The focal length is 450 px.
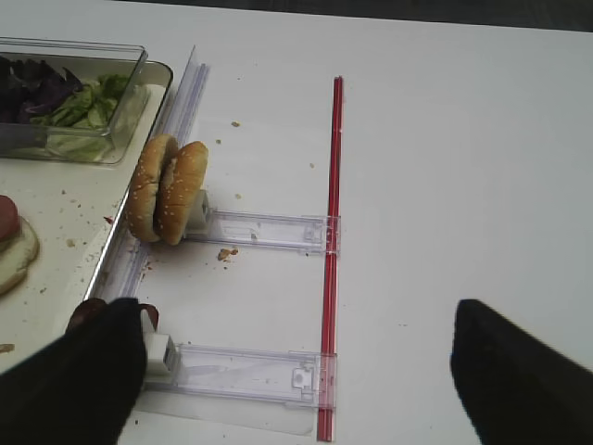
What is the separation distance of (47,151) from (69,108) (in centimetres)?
5.3

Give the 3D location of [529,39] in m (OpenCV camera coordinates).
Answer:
(0.313, -0.229, 0.619)

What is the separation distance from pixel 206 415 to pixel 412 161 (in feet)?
1.011

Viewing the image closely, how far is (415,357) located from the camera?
0.348 meters

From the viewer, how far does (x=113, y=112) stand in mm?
444

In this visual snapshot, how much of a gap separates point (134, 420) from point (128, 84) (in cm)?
31.7

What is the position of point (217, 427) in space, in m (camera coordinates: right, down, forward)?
(-0.056, 0.150, 0.313)

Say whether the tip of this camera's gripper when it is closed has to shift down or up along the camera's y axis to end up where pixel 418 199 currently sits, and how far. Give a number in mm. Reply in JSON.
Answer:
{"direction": "up", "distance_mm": 42}

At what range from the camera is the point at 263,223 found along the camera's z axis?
1.366 feet

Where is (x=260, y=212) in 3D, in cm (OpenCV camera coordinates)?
(-3.6, 0.4, 42.3)

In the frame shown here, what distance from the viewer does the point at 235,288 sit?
37.8cm

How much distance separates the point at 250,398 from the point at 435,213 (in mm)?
236

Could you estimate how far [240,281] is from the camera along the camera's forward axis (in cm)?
38.3

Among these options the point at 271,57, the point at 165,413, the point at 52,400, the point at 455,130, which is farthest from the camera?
the point at 271,57

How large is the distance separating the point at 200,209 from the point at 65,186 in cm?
15.8

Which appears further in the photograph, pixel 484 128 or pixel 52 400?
pixel 484 128

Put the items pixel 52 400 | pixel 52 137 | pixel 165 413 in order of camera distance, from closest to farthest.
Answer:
pixel 52 400 → pixel 165 413 → pixel 52 137

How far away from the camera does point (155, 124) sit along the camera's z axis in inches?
18.21

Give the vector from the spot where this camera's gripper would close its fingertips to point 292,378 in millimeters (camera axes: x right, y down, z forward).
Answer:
(-5, 93, 216)

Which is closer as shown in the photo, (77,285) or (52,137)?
(77,285)

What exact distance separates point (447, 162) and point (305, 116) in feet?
0.532

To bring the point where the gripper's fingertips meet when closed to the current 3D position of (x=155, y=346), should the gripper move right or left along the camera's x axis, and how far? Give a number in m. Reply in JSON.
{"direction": "left", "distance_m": 0.096}

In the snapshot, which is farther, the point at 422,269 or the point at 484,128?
the point at 484,128

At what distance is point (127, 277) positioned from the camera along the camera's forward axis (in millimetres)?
378

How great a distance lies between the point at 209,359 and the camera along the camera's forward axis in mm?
341

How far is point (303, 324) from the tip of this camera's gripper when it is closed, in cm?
25.0

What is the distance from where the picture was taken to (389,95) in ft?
1.765
